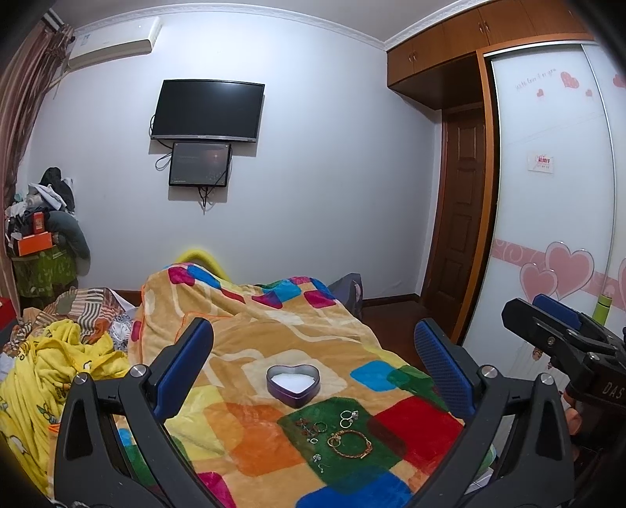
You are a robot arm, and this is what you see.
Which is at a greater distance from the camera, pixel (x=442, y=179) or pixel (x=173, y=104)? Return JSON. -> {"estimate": "pixel (x=442, y=179)"}
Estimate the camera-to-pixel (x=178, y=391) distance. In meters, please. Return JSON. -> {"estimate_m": 0.070}
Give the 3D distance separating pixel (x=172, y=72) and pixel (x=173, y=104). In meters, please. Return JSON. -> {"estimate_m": 0.322}
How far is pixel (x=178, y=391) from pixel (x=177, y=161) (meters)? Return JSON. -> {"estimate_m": 1.559}
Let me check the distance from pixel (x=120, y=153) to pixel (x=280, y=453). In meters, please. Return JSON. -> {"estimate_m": 1.816}
